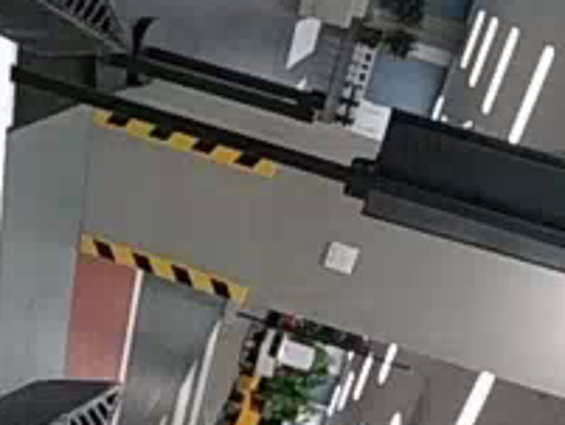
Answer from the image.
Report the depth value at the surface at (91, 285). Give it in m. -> I'd estimate 3.2 m.
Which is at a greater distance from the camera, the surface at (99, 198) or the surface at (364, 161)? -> I'd go with the surface at (99, 198).
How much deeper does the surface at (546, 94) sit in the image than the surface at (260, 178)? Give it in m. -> The gap is 3.2 m.
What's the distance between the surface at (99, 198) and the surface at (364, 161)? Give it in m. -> Estimated: 1.4 m.
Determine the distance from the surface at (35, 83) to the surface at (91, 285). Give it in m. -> ~1.7 m
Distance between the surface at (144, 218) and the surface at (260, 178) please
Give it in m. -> It's about 0.5 m.
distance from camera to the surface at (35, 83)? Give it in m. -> 1.8 m.
